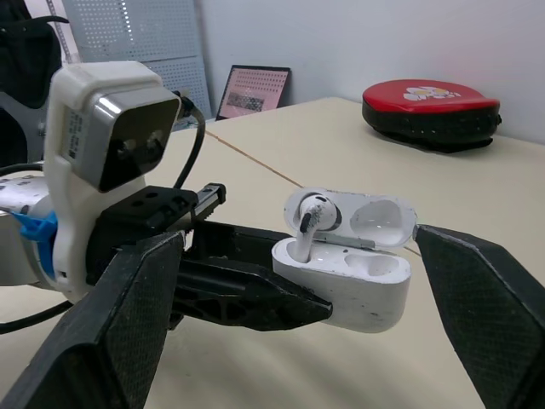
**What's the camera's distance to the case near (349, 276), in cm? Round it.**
It's 11 cm away.

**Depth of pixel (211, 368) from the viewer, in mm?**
218 mm, roughly.

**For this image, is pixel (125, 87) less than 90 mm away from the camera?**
No.

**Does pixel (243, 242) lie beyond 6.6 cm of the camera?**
Yes.

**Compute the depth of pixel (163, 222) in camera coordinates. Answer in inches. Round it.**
5 in, roughly.

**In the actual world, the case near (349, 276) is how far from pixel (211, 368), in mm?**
Somewhere around 154 mm.

